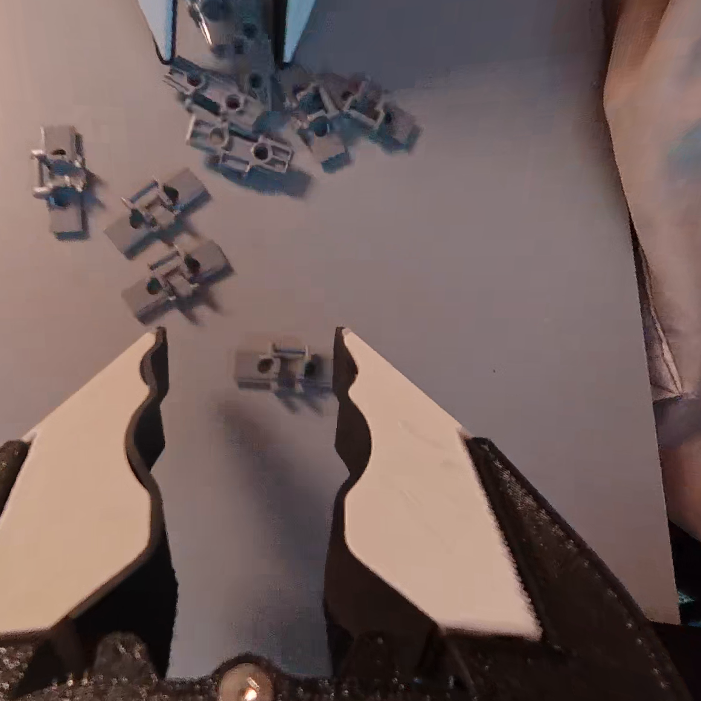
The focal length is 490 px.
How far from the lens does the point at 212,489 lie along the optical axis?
16.2 cm

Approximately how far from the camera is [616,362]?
0.21m

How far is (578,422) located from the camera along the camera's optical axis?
207 millimetres

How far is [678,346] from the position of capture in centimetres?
22.9

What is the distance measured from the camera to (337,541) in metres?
0.08

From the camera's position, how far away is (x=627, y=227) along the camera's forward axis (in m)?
0.23

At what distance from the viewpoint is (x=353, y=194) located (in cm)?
19.3

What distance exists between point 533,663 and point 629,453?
0.17 meters

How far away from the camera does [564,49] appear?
22.8 cm

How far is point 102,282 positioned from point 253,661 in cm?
14.4

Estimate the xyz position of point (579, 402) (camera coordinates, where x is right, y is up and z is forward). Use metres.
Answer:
(0.085, -0.022, 0.208)

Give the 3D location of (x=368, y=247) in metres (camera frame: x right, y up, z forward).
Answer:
(0.004, 0.038, 0.191)

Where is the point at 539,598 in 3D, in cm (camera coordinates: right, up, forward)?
(2.5, -3.4, 7.0)

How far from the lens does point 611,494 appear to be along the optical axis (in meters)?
0.21
